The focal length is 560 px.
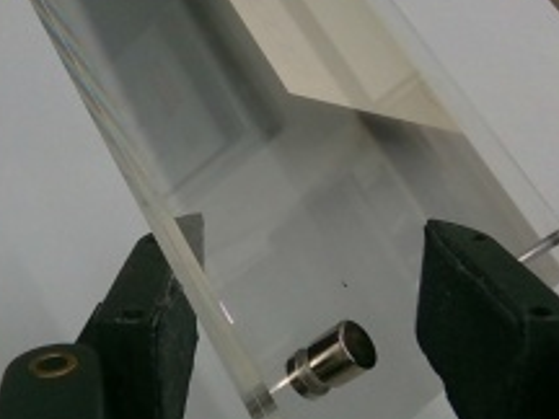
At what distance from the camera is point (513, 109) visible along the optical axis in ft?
1.059

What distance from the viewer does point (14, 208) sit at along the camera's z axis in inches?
5.83

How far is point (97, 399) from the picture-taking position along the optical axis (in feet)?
0.204

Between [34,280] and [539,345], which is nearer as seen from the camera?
[539,345]

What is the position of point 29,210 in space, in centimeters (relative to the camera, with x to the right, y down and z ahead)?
(-6.8, 0.0, 15.0)

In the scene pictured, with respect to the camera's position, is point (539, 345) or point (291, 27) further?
point (291, 27)

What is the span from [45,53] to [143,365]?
5.66 inches

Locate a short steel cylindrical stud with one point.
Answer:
[332, 358]

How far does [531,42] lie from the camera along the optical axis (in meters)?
0.392

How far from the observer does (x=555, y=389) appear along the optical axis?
0.067 metres

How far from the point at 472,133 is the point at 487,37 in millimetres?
111

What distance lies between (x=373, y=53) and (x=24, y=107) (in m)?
0.175

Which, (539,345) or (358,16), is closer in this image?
(539,345)

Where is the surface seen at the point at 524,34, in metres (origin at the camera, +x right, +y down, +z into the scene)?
(0.167, -0.119, 0.393)

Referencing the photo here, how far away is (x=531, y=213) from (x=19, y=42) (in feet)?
0.743

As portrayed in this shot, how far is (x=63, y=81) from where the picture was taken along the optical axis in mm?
179

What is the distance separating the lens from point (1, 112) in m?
0.162

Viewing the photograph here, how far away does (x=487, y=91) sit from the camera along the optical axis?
0.319 meters
